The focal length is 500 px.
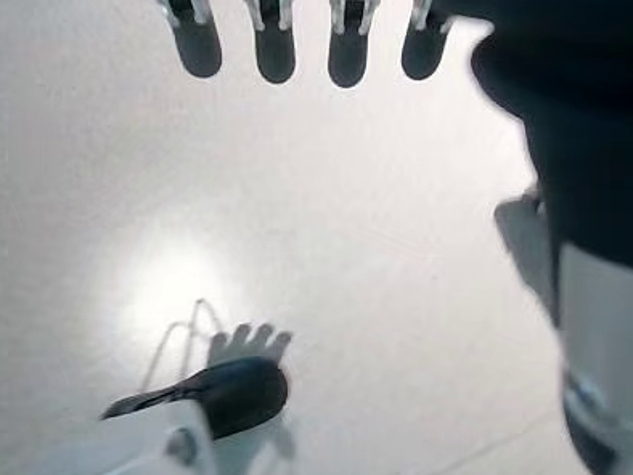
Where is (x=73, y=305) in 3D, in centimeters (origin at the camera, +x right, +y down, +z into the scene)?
(-25.9, 7.2, 54.1)

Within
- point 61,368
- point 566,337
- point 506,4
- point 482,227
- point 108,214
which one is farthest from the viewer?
point 482,227

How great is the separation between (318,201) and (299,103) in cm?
14.1

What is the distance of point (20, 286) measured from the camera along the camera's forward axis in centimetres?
53.6

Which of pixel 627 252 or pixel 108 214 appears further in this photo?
pixel 108 214

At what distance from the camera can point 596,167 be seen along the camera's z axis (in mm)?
67

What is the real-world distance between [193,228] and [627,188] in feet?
1.828

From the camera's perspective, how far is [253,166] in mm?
629

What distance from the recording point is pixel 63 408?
50.9 centimetres

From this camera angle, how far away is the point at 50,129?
593 mm

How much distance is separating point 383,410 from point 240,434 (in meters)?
0.163

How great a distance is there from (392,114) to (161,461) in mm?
556

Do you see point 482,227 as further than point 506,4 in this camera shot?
Yes

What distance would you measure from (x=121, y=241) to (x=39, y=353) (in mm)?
140

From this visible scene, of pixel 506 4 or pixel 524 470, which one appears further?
pixel 524 470

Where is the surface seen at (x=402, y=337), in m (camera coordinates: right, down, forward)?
(0.104, 0.121, 0.603)

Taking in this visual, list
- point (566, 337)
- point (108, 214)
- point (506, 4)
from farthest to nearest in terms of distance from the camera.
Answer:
point (108, 214), point (566, 337), point (506, 4)

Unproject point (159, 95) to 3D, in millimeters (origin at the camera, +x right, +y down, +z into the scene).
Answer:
(-197, -179, 632)

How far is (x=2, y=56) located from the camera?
1.986 ft

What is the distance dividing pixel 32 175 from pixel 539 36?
61.9cm

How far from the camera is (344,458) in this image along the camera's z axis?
0.559 m

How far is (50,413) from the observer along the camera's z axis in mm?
505

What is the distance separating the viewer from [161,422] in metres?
0.286
